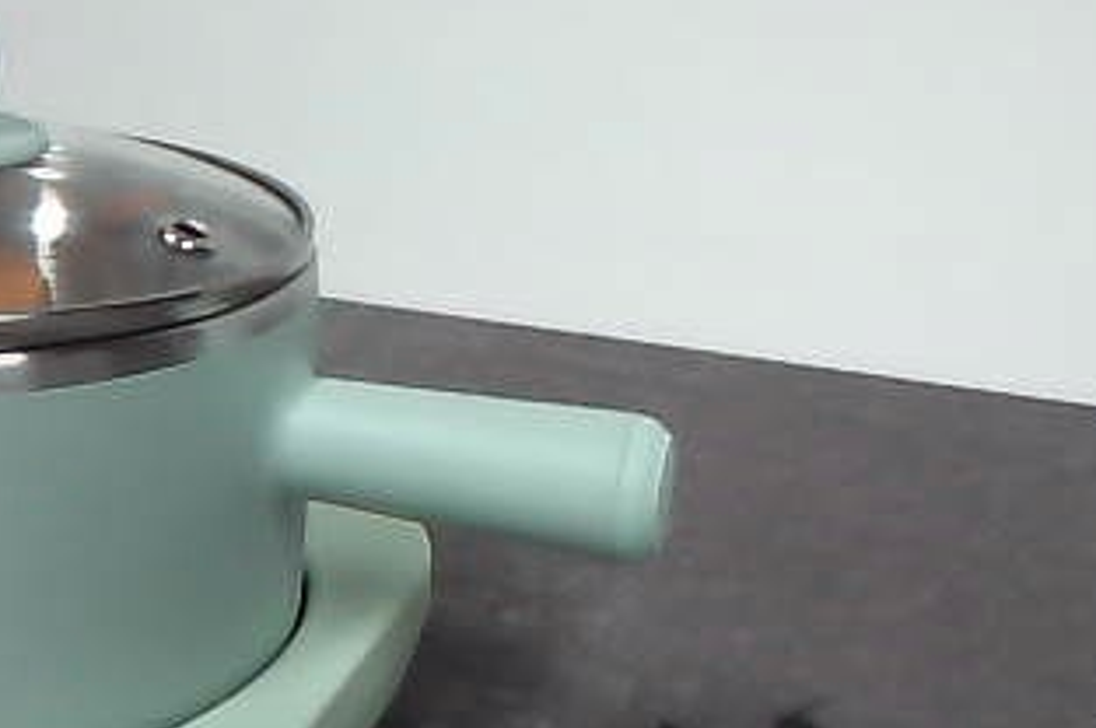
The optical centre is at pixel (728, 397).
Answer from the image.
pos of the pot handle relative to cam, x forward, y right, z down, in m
(0.322, -0.040, 0.015)
